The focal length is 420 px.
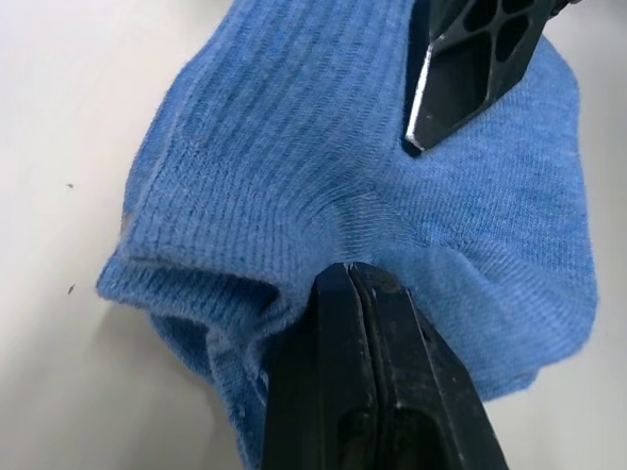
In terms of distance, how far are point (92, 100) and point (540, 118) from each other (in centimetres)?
12.2

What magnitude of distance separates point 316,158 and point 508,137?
0.169 feet

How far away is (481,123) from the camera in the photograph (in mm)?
102

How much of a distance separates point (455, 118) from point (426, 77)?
0.038 feet

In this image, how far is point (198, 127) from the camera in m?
0.070

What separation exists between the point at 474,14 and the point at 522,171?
0.125 ft

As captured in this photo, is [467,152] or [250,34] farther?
[467,152]

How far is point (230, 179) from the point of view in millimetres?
72

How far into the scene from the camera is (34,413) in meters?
0.084

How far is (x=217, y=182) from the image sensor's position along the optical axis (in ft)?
0.230

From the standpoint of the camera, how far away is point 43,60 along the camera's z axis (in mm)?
125

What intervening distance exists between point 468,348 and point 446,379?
0.024 meters

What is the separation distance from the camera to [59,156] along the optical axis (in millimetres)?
111

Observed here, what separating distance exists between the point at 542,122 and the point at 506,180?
0.73 inches

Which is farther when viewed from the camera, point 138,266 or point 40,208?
point 40,208

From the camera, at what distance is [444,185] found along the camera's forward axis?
10.0 cm

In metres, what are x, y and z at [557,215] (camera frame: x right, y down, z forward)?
(0.057, -0.005, 0.100)

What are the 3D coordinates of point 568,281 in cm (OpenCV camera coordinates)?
(5.4, 1.0, 9.0)

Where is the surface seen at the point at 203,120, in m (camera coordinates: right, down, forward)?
(-0.018, -0.019, 0.071)

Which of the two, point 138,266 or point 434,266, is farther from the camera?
point 434,266

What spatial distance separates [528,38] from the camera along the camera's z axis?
0.094 metres
